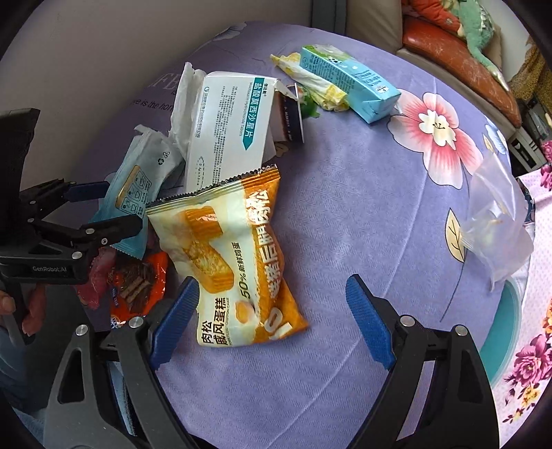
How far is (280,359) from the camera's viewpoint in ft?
0.480

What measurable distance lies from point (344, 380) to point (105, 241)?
214 mm

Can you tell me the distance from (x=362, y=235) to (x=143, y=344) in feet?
0.557

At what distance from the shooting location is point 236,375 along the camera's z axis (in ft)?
0.474

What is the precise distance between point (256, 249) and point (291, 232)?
5.6 centimetres

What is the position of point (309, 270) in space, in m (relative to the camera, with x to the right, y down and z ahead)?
(0.029, 0.038, 0.165)

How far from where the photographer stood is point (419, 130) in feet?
0.632

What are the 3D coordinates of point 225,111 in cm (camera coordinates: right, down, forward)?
(-3.6, -8.4, 14.1)

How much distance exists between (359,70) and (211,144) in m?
0.185

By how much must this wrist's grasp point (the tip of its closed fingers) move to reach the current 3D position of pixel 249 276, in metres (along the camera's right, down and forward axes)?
(-0.016, -0.002, 0.002)

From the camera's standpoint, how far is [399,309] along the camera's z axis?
14.6 cm

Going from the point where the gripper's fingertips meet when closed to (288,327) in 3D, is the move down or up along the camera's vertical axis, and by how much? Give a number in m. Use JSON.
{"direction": "down", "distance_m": 0.037}

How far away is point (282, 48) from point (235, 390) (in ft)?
1.464

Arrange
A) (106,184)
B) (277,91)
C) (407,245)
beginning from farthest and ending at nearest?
(106,184), (407,245), (277,91)

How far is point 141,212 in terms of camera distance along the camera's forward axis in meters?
0.161

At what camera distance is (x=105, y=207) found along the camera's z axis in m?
0.140

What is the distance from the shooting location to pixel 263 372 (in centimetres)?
14.4

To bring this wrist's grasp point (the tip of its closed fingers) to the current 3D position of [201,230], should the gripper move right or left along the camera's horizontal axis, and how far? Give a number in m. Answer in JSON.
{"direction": "left", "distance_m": 0.049}

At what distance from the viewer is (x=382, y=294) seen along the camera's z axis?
152mm

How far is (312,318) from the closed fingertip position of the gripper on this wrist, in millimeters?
55

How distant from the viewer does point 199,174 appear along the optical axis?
15.7cm

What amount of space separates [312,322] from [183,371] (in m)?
0.128

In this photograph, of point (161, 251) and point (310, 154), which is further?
point (310, 154)

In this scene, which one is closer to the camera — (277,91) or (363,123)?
(277,91)

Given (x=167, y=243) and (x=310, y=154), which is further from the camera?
(x=310, y=154)

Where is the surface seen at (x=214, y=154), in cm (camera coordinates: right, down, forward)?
(-4.4, -5.2, 15.1)

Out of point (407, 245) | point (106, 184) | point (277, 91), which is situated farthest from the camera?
point (106, 184)
